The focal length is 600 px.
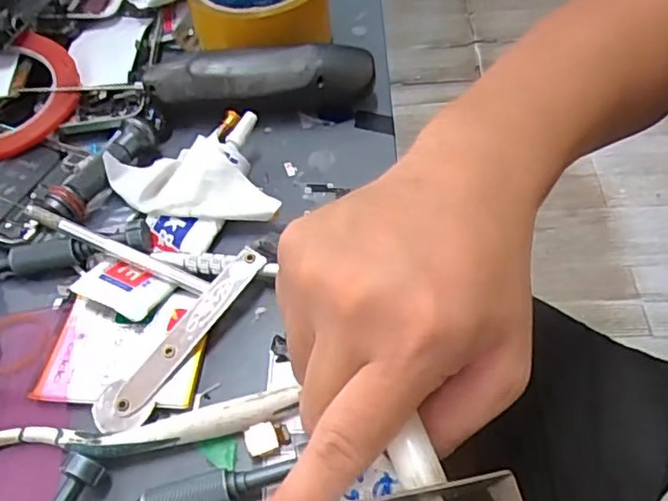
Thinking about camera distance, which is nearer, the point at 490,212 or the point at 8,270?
the point at 490,212

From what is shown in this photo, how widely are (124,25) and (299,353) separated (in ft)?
1.094

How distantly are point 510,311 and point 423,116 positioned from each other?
1.336 m

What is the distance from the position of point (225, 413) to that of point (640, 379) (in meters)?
0.410

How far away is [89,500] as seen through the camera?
0.833 ft

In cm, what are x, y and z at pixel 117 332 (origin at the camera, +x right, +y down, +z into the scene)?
(-10.7, 4.0, 29.8)

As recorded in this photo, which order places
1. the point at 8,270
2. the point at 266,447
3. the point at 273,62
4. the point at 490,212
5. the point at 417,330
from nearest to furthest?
the point at 417,330 → the point at 490,212 → the point at 266,447 → the point at 8,270 → the point at 273,62

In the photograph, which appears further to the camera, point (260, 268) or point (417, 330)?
point (260, 268)

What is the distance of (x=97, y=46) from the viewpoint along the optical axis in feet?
1.475

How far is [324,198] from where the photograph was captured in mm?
348

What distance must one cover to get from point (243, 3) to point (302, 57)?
0.124 metres

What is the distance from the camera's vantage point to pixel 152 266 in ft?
1.016

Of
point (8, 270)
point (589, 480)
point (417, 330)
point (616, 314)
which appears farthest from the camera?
point (616, 314)

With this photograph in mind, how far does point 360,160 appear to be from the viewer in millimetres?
366

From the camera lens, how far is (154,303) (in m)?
0.302

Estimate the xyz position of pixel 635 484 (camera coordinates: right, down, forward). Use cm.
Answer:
(23.2, 18.0, 46.8)

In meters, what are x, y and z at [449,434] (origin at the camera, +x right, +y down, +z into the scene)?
(0.043, 0.068, 0.224)

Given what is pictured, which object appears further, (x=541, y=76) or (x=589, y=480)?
(x=589, y=480)

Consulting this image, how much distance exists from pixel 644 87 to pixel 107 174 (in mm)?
306

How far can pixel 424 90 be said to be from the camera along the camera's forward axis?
155.7cm

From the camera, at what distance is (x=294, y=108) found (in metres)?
0.388

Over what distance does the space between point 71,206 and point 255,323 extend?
0.125 meters

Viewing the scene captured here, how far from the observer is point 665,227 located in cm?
120.6
